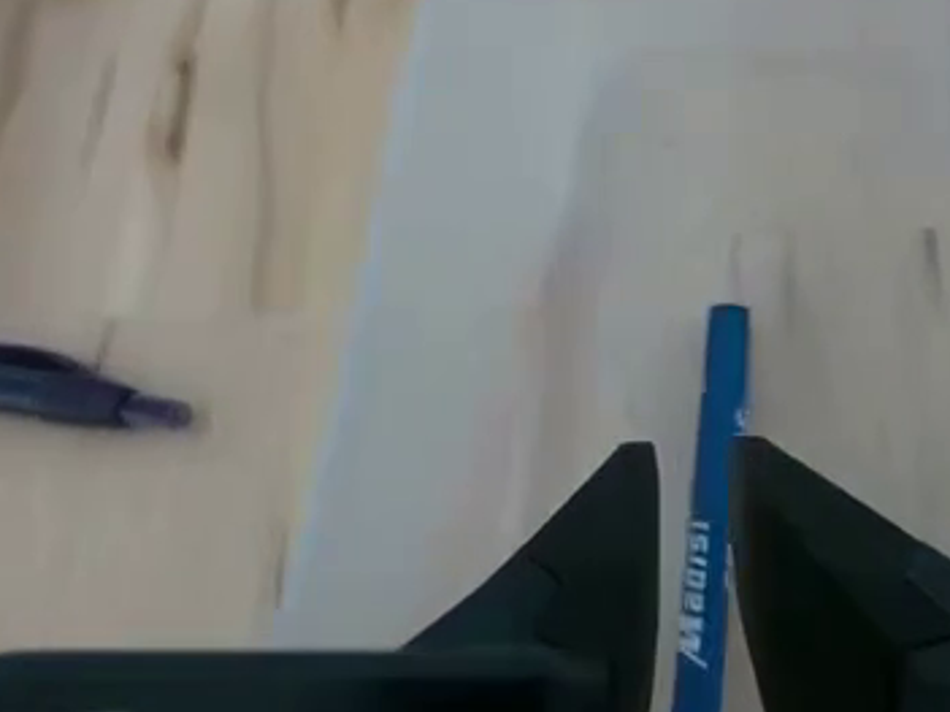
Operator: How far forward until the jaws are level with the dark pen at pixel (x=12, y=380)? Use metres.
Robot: 0.059 m
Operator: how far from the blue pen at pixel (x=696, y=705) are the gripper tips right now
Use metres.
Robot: 0.035 m
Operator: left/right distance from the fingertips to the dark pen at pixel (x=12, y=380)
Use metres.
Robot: left by 0.127 m
